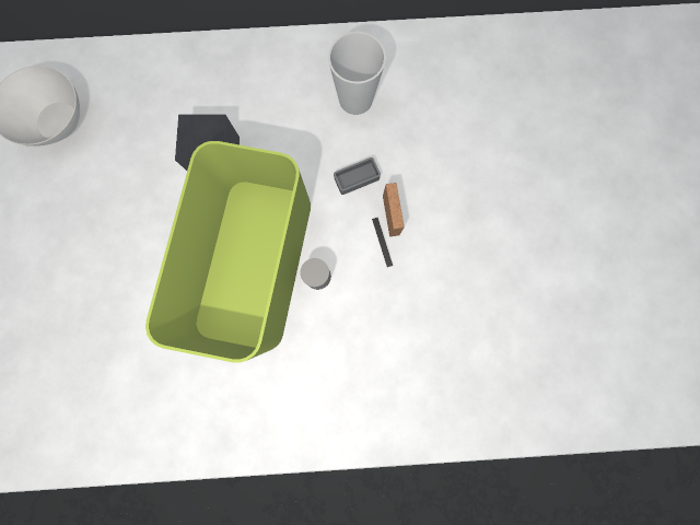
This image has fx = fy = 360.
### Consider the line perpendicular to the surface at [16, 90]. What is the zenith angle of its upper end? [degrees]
58 deg

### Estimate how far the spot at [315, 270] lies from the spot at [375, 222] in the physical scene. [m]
0.133m

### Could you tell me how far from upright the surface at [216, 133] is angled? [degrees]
90 deg

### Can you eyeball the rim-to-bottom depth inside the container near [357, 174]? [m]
0.015m

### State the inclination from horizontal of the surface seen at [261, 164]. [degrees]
90 deg

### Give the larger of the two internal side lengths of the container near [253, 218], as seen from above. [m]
0.252m

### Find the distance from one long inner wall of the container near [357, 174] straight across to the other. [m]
0.029m

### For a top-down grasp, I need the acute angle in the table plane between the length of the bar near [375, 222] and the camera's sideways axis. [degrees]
74 deg

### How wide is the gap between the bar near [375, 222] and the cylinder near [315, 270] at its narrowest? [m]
0.087m

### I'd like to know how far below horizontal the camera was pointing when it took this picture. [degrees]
81 deg

